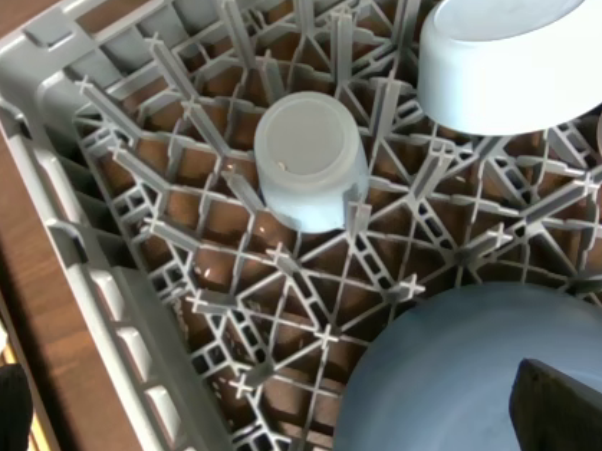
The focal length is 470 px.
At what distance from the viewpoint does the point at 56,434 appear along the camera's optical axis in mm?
336

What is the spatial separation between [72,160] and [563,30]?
33.5 centimetres

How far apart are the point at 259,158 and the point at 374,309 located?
0.135m

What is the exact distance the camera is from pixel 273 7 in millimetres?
384

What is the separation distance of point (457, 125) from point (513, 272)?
0.110m

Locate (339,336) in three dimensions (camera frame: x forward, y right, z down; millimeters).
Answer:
(317, 26, 76)

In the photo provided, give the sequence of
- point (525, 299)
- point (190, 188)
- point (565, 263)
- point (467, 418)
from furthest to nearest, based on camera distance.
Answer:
point (190, 188)
point (565, 263)
point (525, 299)
point (467, 418)

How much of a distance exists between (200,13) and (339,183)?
0.207 meters

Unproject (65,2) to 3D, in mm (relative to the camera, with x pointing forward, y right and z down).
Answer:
(295, -154, -146)

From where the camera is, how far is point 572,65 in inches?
9.50

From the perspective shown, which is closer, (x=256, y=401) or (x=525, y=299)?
(x=525, y=299)

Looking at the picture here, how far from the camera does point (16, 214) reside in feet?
1.234

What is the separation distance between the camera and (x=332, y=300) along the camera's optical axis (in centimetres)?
32.8

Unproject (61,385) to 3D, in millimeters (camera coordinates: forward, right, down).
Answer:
(343, -184, 123)

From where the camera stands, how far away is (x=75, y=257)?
0.267 m

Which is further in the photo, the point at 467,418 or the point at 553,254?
the point at 553,254

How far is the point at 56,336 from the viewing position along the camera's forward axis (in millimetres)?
352

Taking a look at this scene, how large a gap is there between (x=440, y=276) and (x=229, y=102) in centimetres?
20.0

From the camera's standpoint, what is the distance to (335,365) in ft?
1.057

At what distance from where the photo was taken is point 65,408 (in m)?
0.339

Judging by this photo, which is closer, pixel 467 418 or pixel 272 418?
pixel 467 418

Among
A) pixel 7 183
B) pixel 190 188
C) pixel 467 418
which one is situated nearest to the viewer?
pixel 467 418

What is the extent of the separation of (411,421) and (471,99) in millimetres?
173
